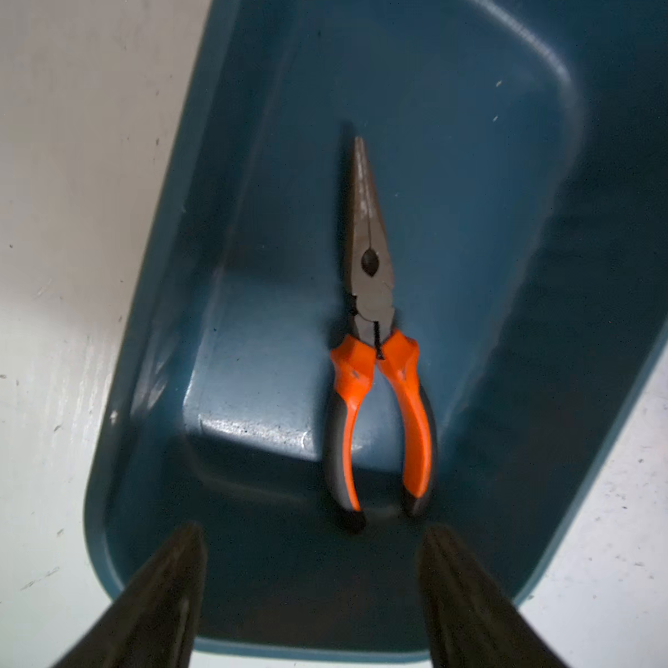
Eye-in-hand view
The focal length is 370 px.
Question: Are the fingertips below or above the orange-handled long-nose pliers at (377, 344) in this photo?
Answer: below

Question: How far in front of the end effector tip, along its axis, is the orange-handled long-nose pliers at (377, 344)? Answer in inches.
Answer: 3.1 inches

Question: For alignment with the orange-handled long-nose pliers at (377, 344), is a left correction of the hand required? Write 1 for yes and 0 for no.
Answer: 0

